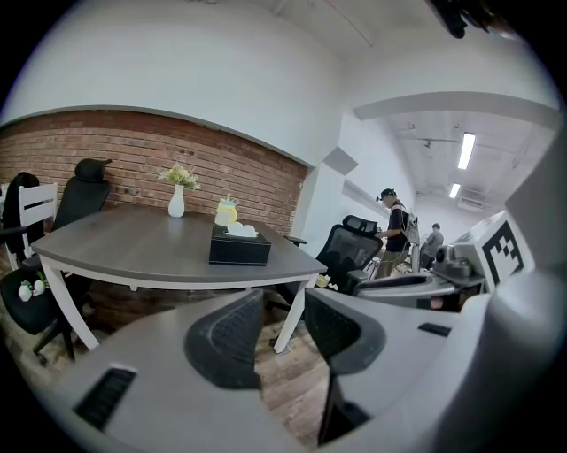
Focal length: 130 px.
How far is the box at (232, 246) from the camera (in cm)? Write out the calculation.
Physical size ≈ 19.8 cm
Opposite edges: (211, 244), (269, 250)
Size in the image = √((269 − 211)² + (250 − 244)²) = 58 px
Distance = focal length × physical size ÷ size in the image = 130 × 19.8 ÷ 58 = 44.4 cm
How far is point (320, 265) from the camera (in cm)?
63.8
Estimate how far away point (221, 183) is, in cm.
96.9
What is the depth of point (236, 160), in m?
0.983
